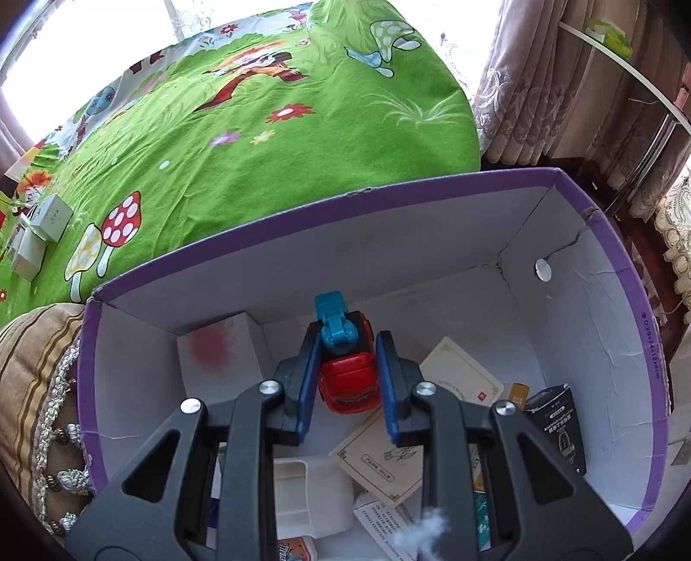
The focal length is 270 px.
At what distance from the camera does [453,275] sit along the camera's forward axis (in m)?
0.208

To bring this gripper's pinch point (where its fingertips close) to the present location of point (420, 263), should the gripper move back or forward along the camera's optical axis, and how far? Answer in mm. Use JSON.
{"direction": "forward", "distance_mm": 46}

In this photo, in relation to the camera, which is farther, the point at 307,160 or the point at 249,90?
the point at 249,90

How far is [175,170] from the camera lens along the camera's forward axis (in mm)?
154

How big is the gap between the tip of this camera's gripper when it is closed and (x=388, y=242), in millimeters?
56

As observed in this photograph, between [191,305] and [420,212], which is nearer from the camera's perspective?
[420,212]

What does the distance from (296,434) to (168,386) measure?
0.522 ft

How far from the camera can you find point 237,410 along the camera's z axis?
6.4 cm

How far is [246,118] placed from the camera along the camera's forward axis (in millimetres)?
174

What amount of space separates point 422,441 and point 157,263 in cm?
13.7

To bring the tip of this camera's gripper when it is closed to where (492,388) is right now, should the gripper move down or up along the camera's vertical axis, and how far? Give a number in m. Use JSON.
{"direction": "down", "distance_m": 0.032}

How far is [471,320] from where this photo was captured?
0.191 m

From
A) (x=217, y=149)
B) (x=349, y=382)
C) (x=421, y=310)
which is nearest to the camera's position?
(x=349, y=382)

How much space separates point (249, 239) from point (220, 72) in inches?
13.08

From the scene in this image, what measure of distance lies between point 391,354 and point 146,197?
189 millimetres

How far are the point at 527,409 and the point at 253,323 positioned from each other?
20.5 centimetres

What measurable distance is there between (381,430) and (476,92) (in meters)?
0.994

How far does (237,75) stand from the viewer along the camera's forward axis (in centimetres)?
23.9

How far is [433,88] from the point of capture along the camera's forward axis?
0.161 meters

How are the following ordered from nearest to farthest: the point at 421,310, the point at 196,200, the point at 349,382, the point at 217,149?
the point at 349,382 < the point at 196,200 < the point at 217,149 < the point at 421,310

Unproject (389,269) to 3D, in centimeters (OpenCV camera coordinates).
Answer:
(2.6, 0.1, 17.2)

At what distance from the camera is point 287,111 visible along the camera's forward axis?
0.168m

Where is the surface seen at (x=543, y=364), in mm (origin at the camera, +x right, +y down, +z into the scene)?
(157, 79, 164)

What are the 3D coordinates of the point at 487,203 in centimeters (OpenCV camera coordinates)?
(7.4, -3.5, 12.7)

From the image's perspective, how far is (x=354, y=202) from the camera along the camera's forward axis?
0.370ft

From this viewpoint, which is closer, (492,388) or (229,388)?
(492,388)

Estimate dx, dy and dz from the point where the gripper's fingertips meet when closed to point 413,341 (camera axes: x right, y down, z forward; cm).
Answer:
(4.6, 1.9, 6.0)
